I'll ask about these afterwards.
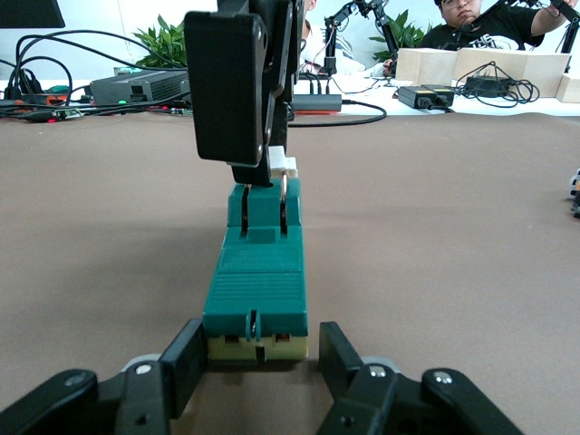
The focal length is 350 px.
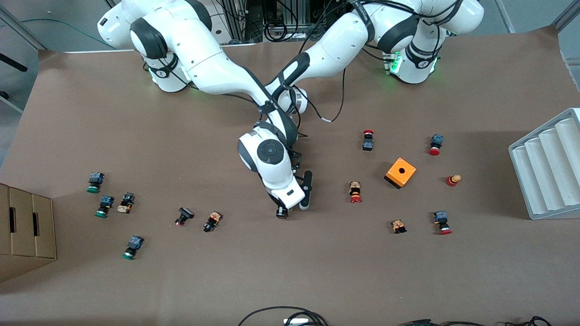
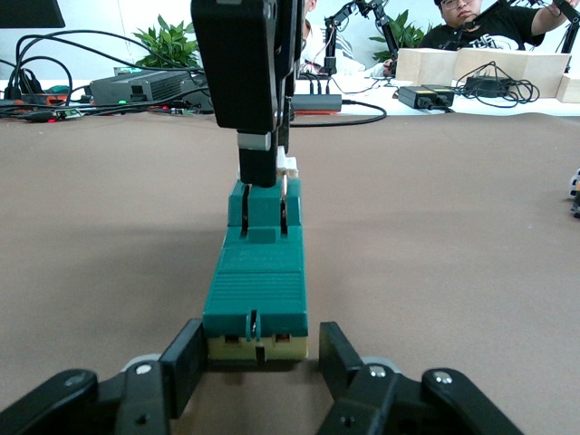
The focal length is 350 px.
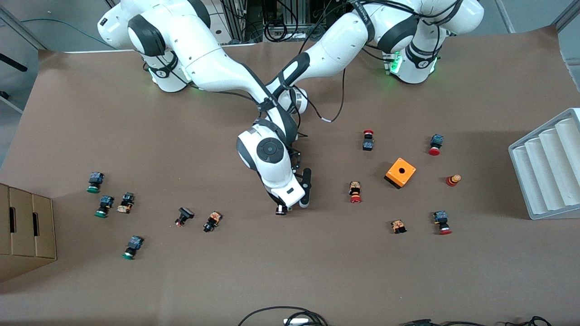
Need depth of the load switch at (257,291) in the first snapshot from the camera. Roughly 6.0 in.
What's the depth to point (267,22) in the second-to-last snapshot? Roughly 5.0 in.
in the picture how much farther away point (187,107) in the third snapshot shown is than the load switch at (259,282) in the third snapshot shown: Roughly 18.7 in.
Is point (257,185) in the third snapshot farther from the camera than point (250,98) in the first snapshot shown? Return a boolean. True
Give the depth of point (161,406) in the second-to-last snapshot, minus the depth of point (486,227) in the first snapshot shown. -6.8 in.
